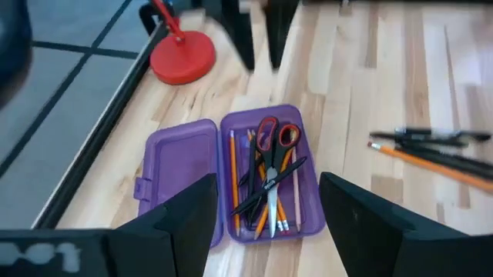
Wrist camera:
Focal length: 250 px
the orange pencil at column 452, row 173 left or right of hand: right
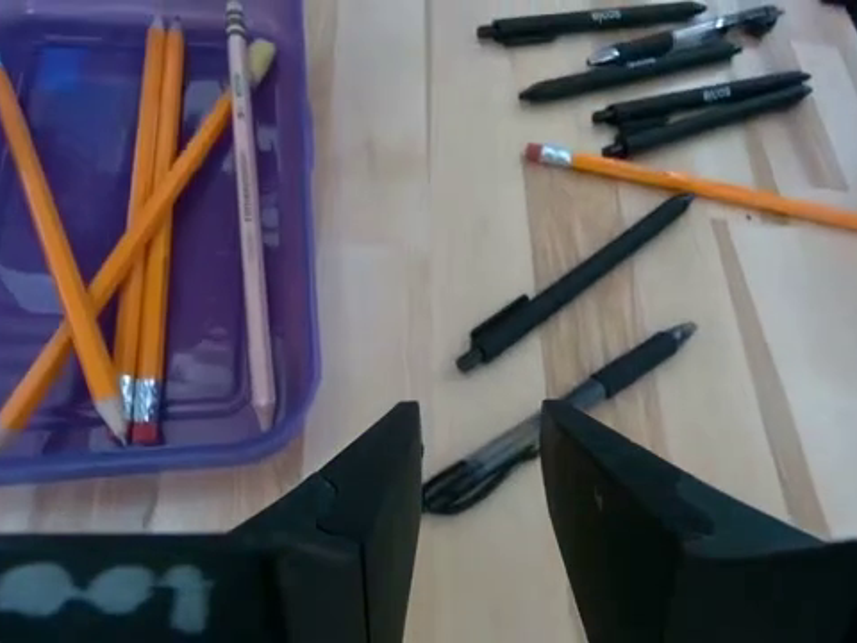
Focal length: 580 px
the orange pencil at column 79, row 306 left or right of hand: left
